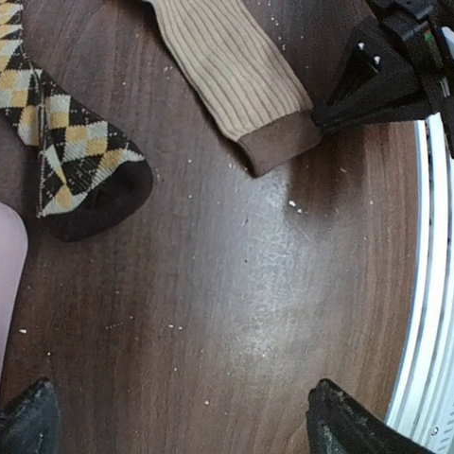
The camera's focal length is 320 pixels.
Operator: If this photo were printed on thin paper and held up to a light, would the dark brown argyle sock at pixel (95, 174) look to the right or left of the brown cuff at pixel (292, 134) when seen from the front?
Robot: left
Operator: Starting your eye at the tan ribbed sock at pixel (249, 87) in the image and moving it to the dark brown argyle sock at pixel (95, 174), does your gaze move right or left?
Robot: left
